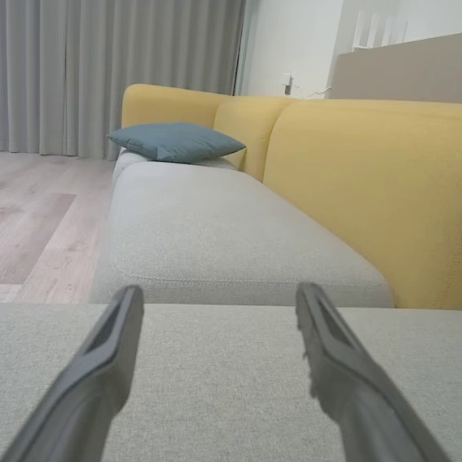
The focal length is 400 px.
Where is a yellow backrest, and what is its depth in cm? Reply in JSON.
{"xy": [455, 187], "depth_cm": 68.8}
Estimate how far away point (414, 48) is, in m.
1.28
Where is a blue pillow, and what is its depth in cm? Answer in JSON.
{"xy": [182, 142], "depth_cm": 172.4}
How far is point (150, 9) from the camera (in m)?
3.27
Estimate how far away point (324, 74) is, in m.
1.88
